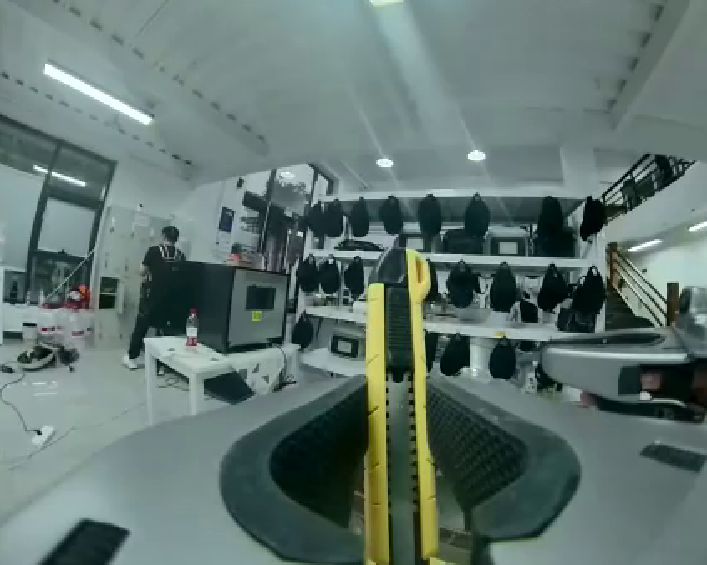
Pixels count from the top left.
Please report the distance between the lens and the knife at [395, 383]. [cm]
Estimated at 10.4 cm.

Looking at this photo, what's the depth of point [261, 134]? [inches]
About 104.5 in from the camera.

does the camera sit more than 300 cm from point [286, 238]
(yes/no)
Yes.

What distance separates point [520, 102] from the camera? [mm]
1497 mm or so.

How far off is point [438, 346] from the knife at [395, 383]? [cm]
Somewhere around 145.5 cm.

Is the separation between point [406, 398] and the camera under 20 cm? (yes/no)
Yes.

